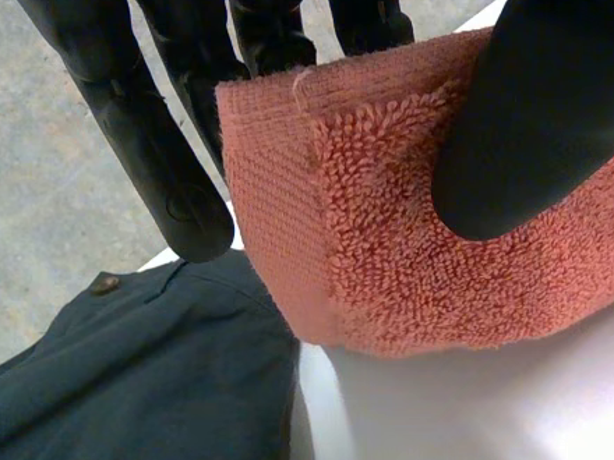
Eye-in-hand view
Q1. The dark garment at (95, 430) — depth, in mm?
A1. 226 millimeters

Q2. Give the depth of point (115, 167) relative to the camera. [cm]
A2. 59.8 centimeters

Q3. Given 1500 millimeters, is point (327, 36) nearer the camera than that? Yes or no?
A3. yes

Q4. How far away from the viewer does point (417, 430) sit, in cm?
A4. 23.1 centimeters

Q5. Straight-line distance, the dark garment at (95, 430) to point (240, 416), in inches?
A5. 2.3 inches

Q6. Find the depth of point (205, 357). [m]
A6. 0.267 meters

